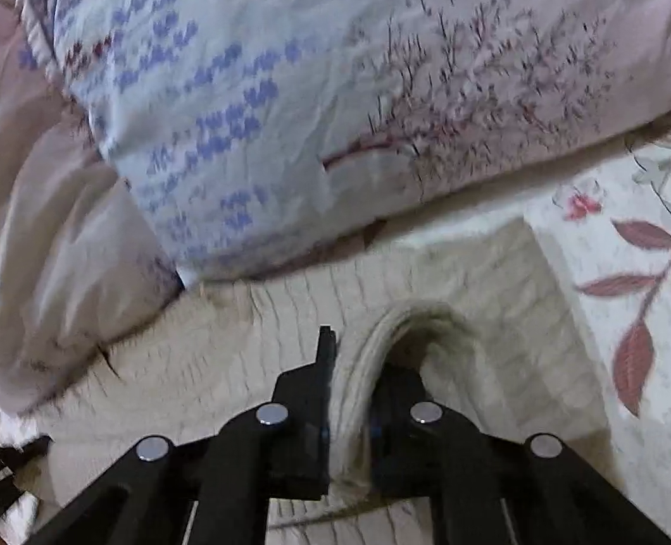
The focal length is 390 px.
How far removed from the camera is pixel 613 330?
0.13 m

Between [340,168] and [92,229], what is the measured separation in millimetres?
199

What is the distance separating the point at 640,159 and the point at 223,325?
27.3 cm

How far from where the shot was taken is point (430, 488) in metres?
0.07

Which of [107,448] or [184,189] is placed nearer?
[184,189]

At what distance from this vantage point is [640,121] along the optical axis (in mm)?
143

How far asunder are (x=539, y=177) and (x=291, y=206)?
0.13m

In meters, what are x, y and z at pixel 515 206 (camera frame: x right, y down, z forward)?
(0.093, -0.033, 0.185)

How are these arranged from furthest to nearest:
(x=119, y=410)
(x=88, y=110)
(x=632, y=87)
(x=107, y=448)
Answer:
(x=119, y=410)
(x=107, y=448)
(x=88, y=110)
(x=632, y=87)

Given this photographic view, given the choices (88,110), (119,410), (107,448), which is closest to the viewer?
(88,110)

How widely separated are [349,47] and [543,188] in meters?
0.12

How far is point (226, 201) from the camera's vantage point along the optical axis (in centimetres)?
19.7

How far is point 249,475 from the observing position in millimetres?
63

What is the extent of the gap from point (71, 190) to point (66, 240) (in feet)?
0.13

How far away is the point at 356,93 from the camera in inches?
5.90

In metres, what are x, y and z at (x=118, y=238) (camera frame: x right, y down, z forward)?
(-0.162, -0.023, 0.257)

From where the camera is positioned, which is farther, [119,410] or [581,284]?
[119,410]

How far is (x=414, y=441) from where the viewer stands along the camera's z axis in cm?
7.7

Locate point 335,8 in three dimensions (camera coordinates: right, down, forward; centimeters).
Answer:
(-0.1, -10.4, 12.9)

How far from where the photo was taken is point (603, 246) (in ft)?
0.49

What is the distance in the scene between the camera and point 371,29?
13.2 centimetres

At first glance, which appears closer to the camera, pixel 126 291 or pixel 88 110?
pixel 88 110

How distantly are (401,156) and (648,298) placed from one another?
12.9cm
